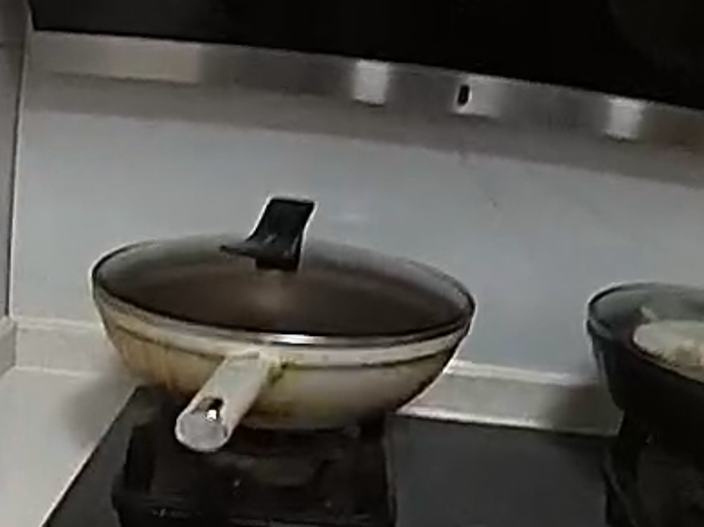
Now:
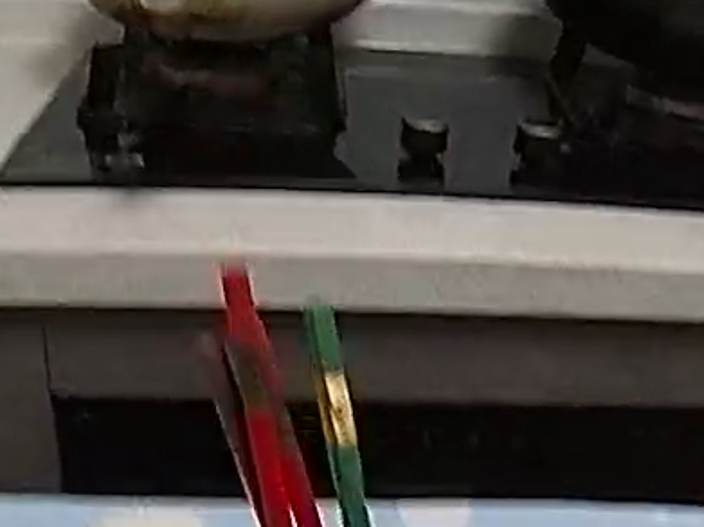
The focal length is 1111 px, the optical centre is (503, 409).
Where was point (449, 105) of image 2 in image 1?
[506, 496]
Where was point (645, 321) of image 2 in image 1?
out of view
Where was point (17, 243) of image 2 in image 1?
out of view
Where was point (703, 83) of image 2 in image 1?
out of view
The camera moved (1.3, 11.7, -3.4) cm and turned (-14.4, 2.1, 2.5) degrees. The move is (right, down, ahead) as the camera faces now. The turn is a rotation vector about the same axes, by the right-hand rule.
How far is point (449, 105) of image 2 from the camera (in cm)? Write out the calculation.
Match in image 1: (506, 496)
Lens distortion: too large to triangulate
Depth ~ 101.5 cm
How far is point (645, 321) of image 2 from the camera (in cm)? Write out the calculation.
Match in image 1: out of view, so can't triangulate
Depth ~ 79.3 cm
